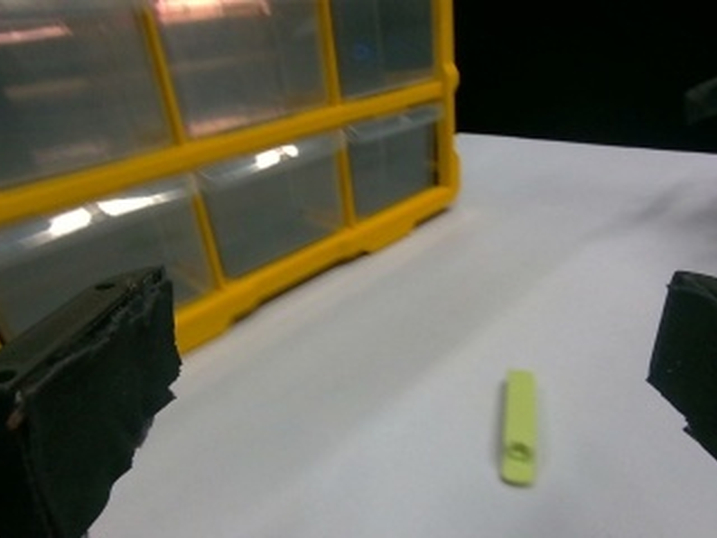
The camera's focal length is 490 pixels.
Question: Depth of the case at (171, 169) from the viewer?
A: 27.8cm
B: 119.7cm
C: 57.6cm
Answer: A

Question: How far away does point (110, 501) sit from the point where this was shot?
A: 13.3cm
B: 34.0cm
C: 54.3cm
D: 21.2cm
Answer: D

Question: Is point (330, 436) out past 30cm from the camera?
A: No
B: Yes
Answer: A

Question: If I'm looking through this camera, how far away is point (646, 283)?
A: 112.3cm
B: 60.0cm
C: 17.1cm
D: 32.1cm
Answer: D

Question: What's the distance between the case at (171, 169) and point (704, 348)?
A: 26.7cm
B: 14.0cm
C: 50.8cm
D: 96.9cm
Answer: A

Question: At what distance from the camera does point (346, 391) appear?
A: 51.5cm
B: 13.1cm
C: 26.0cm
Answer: C

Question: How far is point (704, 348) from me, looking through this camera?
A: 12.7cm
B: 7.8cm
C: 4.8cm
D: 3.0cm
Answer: B

